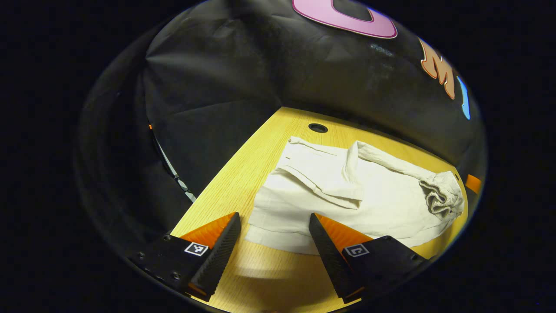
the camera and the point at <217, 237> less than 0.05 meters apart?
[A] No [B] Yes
[A] No
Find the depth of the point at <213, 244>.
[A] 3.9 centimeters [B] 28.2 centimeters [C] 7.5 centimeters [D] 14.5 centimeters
[C] 7.5 centimeters
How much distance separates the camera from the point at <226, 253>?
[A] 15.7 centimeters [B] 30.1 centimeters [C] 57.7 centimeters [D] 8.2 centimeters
[D] 8.2 centimeters
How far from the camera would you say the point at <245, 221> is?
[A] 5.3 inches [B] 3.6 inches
[A] 5.3 inches
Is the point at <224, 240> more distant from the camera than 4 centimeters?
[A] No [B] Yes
[B] Yes
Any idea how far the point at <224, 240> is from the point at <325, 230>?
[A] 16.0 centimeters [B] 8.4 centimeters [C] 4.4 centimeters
[B] 8.4 centimeters
